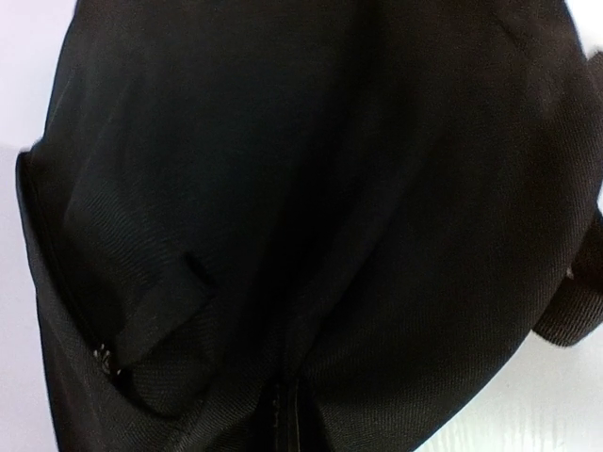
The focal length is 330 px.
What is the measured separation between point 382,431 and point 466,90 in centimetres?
12.6

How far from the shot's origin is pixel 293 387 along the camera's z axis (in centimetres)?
8.5

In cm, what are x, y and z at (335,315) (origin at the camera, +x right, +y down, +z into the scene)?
(1.4, 2.9, 10.4)

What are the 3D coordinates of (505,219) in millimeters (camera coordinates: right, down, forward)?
(72, -2, 95)

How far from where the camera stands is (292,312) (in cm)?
10.4

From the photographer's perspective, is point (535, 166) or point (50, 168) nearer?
point (535, 166)

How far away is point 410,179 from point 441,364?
64 mm

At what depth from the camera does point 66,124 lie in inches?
5.23

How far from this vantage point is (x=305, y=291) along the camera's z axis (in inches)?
4.07

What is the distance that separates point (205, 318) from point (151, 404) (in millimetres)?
43

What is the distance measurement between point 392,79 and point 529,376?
13.6 centimetres

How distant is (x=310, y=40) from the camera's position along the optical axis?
0.104 meters

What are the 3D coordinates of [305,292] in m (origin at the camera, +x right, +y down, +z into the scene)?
(0.004, 0.021, 0.103)

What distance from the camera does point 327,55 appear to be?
0.103m

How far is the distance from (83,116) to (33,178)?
0.057 m

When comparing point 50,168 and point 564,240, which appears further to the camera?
point 50,168

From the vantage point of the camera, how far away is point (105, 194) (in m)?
0.113

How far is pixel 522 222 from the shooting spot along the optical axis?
9.3cm

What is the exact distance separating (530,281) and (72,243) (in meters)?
0.187

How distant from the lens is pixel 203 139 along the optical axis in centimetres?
10.8
